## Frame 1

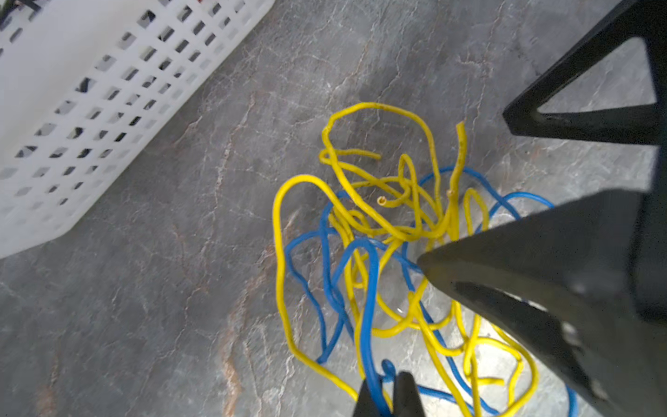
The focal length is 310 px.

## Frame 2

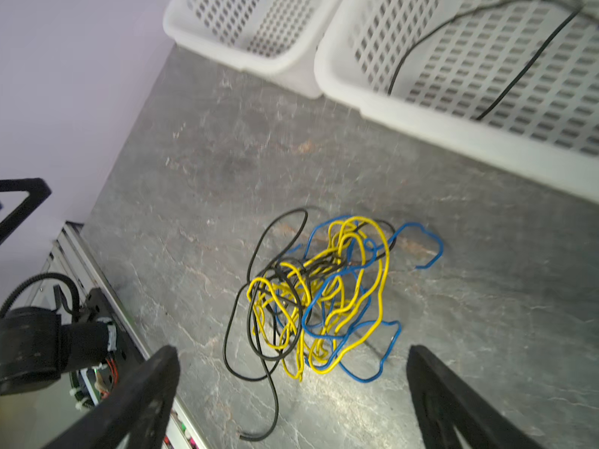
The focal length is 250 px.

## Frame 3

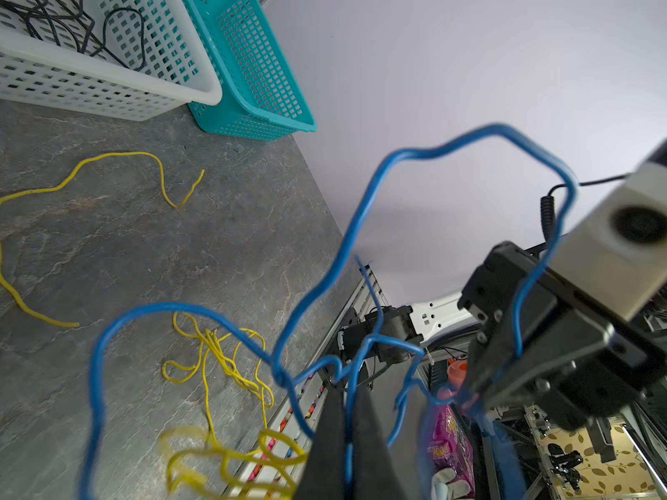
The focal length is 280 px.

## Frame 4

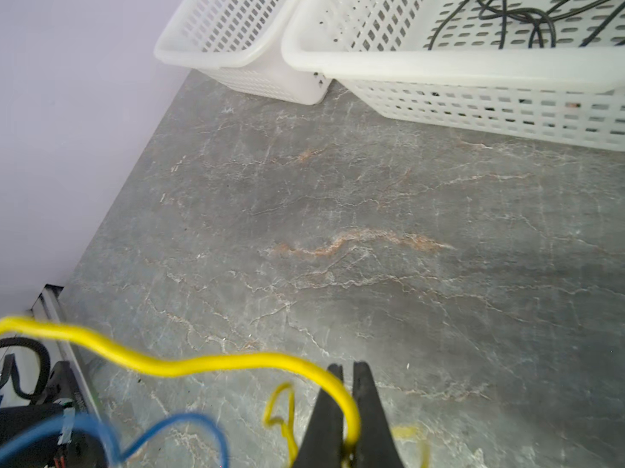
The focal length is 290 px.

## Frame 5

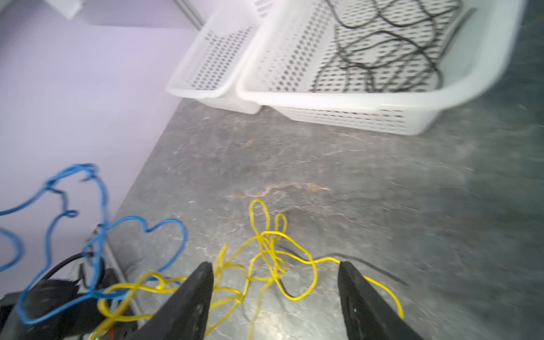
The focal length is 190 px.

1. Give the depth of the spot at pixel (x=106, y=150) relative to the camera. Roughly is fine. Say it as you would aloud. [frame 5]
Fifty-eight centimetres
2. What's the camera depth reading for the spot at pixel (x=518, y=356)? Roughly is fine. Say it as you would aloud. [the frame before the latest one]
Sixteen centimetres
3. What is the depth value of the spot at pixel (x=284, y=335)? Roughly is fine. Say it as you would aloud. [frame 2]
Twenty-seven centimetres
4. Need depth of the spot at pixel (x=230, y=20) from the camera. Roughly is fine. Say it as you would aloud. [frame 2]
Thirty-eight centimetres
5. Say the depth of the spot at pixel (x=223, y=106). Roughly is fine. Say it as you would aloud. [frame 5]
Forty-two centimetres
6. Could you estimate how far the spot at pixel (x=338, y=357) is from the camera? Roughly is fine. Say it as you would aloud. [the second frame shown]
Twenty-four centimetres
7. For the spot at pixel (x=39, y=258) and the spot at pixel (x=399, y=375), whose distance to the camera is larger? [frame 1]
The spot at pixel (x=39, y=258)
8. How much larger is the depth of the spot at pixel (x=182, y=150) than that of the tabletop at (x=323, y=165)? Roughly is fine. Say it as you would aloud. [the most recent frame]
Twenty-four centimetres
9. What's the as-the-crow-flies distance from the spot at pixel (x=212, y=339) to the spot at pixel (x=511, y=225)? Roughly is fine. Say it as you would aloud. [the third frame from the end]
Seventy centimetres
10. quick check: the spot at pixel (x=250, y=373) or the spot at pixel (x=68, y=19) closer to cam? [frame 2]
The spot at pixel (x=250, y=373)
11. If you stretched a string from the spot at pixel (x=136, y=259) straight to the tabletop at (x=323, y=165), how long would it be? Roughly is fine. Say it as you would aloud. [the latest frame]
Forty-five centimetres
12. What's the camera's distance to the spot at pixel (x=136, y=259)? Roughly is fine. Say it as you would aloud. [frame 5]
Forty-two centimetres
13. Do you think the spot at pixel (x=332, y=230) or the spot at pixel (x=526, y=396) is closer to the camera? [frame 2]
The spot at pixel (x=526, y=396)
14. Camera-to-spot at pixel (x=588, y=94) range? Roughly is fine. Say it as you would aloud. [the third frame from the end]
Fifty-seven centimetres
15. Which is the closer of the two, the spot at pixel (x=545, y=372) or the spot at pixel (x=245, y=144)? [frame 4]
The spot at pixel (x=545, y=372)
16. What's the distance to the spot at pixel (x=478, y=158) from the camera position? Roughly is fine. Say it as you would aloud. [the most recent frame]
Nineteen centimetres
